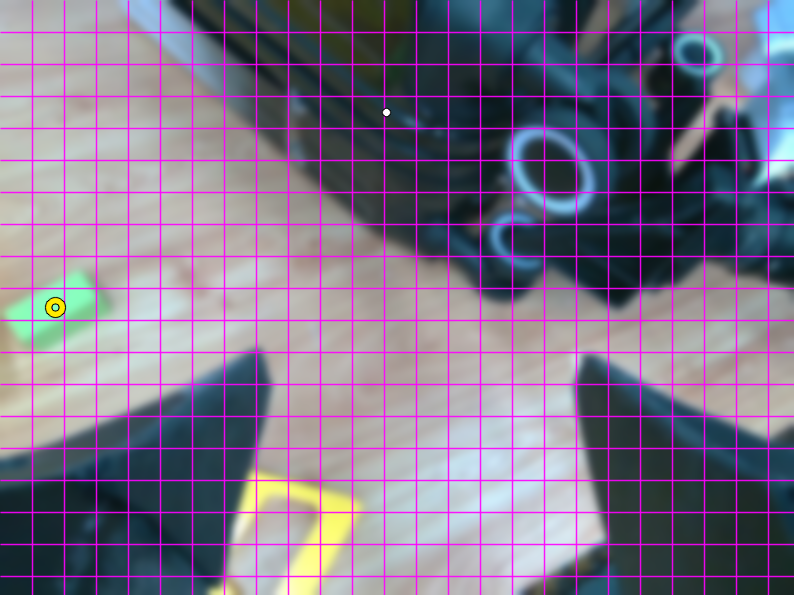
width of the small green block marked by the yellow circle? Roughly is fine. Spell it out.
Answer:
thirty-three millimetres
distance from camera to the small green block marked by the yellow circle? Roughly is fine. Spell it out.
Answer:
three hundred thirty-five millimetres
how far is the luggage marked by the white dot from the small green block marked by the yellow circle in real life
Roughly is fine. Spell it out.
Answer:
two hundred forty-four millimetres
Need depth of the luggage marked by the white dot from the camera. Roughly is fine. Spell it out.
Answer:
two hundred seventy-two millimetres
